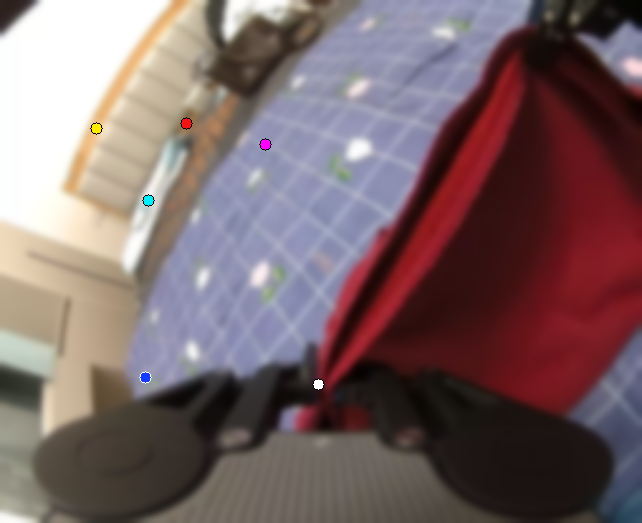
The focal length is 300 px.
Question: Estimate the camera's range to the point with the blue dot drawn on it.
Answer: 65.5 centimeters

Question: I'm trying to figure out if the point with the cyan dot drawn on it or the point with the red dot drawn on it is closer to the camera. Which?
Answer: The point with the cyan dot drawn on it

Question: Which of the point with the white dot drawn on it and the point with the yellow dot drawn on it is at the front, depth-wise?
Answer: The point with the white dot drawn on it

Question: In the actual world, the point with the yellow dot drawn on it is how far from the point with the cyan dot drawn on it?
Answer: 73.5 centimeters

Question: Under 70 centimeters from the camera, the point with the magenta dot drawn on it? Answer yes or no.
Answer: Yes

